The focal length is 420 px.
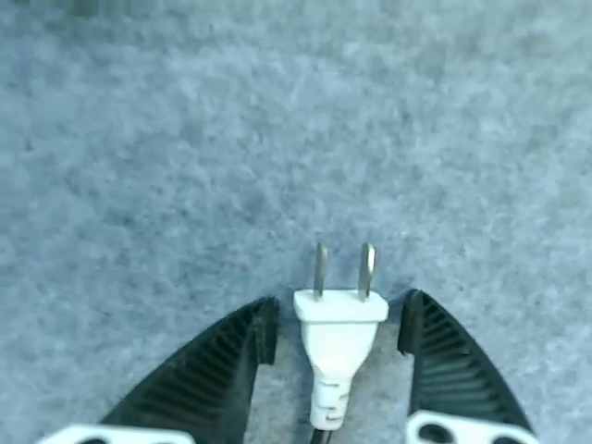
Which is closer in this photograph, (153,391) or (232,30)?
(153,391)

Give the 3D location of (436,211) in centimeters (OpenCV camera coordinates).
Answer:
(4.2, -0.4, 13.3)

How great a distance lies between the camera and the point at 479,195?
13.2cm

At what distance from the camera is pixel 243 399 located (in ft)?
0.330

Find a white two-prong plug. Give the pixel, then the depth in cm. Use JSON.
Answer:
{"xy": [337, 334], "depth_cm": 11.6}

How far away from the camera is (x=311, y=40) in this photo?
11.8 cm

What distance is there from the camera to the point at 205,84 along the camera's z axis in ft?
0.389

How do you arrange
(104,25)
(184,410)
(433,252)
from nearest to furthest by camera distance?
(184,410) → (104,25) → (433,252)

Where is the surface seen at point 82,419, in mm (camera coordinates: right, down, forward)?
(-75, 66, 140)

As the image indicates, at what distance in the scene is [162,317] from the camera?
13.4 cm

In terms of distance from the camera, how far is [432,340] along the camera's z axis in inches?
3.95

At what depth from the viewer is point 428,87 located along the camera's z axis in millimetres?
123

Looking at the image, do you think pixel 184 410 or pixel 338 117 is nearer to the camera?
pixel 184 410

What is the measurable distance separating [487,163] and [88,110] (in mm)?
119

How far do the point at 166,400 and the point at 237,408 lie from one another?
0.017 metres

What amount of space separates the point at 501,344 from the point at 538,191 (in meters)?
0.054

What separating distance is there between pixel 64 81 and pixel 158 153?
31 millimetres

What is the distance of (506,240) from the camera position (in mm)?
137
